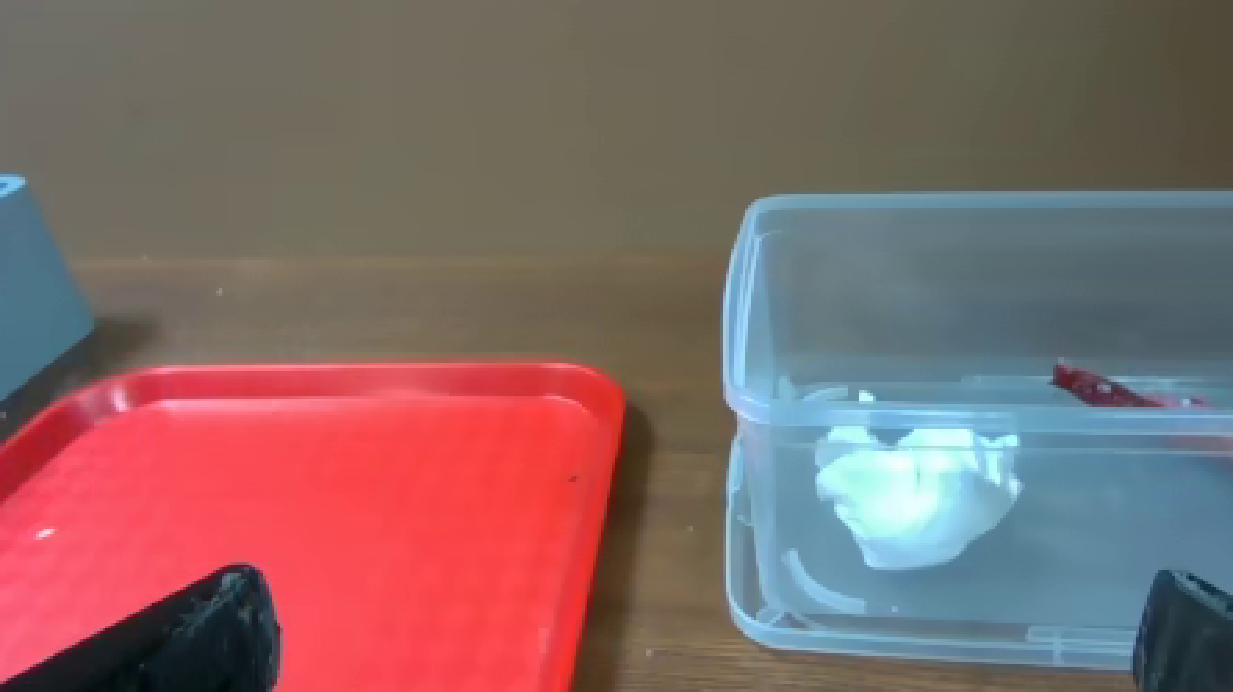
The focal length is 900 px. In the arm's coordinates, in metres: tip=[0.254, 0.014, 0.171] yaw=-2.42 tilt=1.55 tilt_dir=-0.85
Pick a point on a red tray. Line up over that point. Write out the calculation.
Red tray: at (245, 510)
Spot straight below the gripper: below the image
Offset right in the image: about -0.215 m
Offset up in the image: about 0.243 m
Image right, in the arm's axes = (cos(yaw), sin(yaw)) = (cos(-2.42), sin(-2.42)) = (-0.751, -0.661)
Image up, in the arm's axes = (-sin(yaw), cos(yaw)) = (0.661, -0.751)
Move = offset right * image right + offset up * image up = -0.215 * (-0.751, -0.661) + 0.243 * (0.661, -0.751) = (0.322, -0.040) m
Target = tip + move = (0.254, 0.014) + (0.322, -0.040) = (0.576, -0.026) m
Distance to move = sqrt(0.322^2 + (-0.040)^2) = 0.324 m
Lined up before the move (within 0.02 m)? 0.324 >= 0.02, so no
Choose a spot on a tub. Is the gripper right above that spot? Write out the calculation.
Tub: at (1159, 228)
Spot straight below the gripper: below the image
Offset right in the image: about 0.206 m
Offset up in the image: about 0.322 m
Image right, in the arm's axes = (cos(yaw), sin(yaw)) = (cos(-2.42), sin(-2.42)) = (-0.751, -0.661)
Image up, in the arm's axes = (-sin(yaw), cos(yaw)) = (0.661, -0.751)
Move = offset right * image right + offset up * image up = 0.206 * (-0.751, -0.661) + 0.322 * (0.661, -0.751) = (0.058, -0.378) m
Target = tip + move = (0.254, 0.014) + (0.058, -0.378) = (0.312, -0.364) m
Distance to move = sqrt(0.058^2 + (-0.378)^2) = 0.382 m
Lined up (within 0.02 m)? 0.382 >= 0.02, so no
